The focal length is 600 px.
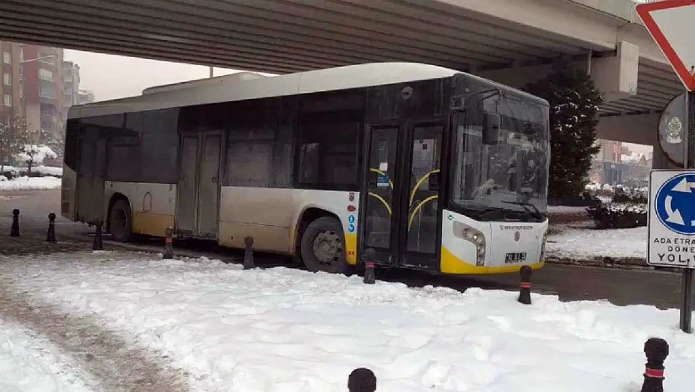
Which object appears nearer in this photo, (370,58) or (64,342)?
(64,342)

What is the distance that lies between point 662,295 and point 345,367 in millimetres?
7127

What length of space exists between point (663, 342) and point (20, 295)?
7.72 meters

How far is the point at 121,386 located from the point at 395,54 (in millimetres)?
19098

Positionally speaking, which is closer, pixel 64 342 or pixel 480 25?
pixel 64 342

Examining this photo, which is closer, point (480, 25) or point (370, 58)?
point (480, 25)

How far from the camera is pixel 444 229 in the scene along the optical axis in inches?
345

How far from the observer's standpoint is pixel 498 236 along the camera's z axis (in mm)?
8883

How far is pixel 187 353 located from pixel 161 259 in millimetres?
6270

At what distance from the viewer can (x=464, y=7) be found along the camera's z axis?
1658 cm

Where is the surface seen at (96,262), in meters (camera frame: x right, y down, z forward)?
(-4.56, 1.21, 10.93)

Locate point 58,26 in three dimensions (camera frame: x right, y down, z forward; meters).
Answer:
(-9.05, -5.32, 18.84)

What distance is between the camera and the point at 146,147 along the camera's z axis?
13.8 m

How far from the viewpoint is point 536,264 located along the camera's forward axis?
9.75 m

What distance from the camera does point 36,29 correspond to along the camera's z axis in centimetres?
1939

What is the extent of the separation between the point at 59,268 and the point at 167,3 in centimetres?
898

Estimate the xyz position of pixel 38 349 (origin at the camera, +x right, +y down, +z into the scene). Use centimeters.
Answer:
(-302, 150, 589)

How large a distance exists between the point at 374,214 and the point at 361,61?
15.7m

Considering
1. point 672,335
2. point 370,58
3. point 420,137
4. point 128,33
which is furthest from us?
point 370,58

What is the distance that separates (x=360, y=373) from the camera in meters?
3.24

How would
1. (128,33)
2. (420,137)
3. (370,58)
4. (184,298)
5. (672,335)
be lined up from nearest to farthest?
1. (672,335)
2. (184,298)
3. (420,137)
4. (128,33)
5. (370,58)

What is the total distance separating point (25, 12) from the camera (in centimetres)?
1714

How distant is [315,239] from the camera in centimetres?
1047
